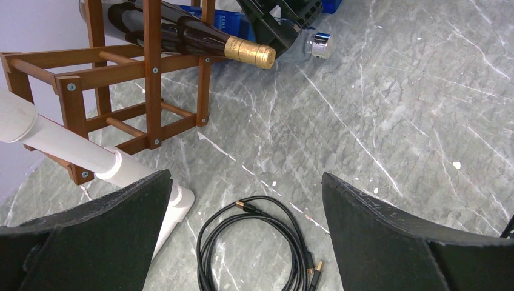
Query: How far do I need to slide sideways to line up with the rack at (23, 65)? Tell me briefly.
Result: 260 mm left to line up with the rack.
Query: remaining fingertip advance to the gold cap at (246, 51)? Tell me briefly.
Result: The gold cap at (246, 51): 228 mm.
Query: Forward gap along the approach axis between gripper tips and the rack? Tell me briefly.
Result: The rack: 175 mm.
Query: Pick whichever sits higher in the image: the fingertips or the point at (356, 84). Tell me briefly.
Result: In the image, the point at (356, 84) appears higher than the fingertips.
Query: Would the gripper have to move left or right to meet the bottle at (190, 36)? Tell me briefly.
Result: Confirmed: left.
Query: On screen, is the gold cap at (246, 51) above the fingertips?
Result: Yes.
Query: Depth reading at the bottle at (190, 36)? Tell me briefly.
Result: Maybe 359 mm.
